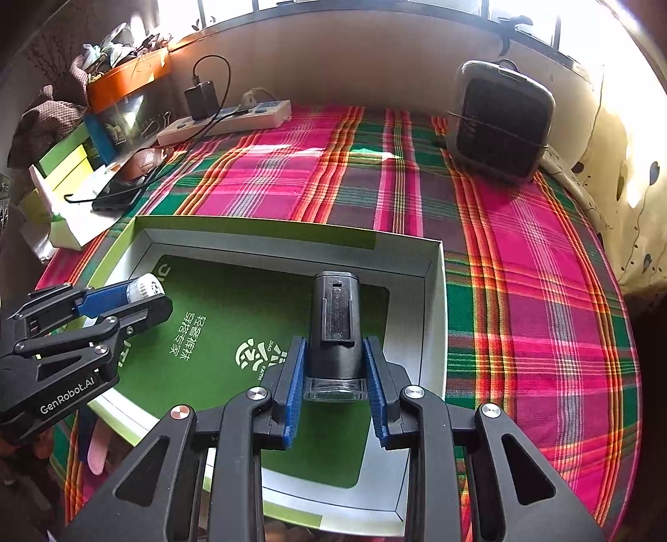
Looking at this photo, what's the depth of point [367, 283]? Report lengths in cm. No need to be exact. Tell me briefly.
About 16 cm.
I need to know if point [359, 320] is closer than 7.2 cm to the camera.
No.
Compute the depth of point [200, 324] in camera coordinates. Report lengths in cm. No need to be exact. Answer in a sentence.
It's roughly 15 cm from the lens.
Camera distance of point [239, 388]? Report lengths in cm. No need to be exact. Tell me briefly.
Roughly 12 cm from the viewpoint.
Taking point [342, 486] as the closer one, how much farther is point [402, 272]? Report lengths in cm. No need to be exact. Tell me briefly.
6 cm farther.
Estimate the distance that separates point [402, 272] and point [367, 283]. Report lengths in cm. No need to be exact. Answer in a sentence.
The distance is about 2 cm.
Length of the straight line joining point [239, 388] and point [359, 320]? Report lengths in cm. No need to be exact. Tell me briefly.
Best guess: 7 cm.
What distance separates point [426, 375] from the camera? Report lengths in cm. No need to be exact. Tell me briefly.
12 cm or so.
